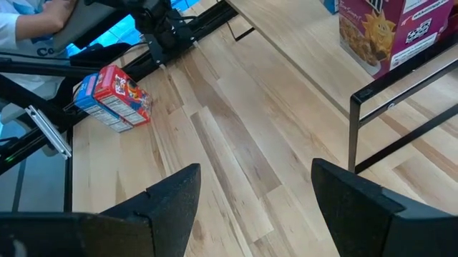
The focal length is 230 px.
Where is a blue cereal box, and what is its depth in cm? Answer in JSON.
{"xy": [86, 103], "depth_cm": 46.1}
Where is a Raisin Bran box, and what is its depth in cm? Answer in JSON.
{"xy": [390, 28], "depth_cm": 16.2}
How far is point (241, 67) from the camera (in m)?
0.51
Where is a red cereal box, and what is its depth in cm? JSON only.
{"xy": [118, 93], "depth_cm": 46.5}
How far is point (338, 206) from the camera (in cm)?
8.1
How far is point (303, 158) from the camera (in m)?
0.36
